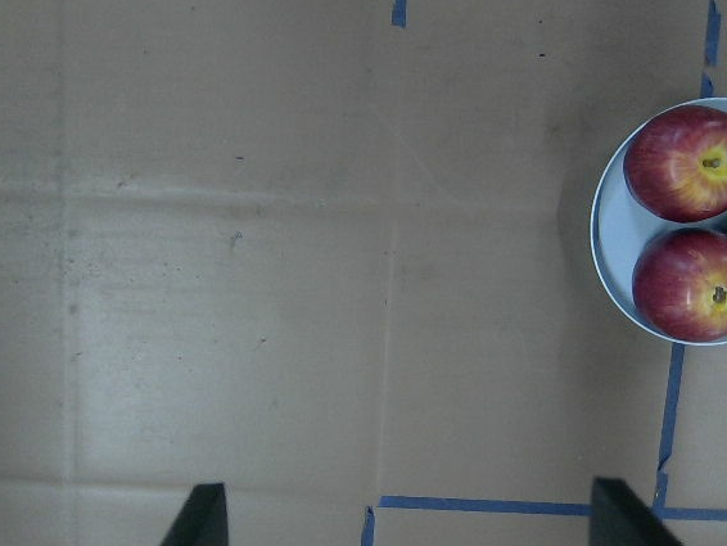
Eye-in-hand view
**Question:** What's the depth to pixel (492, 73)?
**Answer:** 44.8 centimeters.

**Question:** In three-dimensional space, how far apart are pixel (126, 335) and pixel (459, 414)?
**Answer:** 26.9 centimeters.

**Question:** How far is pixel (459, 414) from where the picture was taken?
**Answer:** 47.5 centimeters.

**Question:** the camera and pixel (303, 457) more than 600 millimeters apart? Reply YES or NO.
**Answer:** NO.

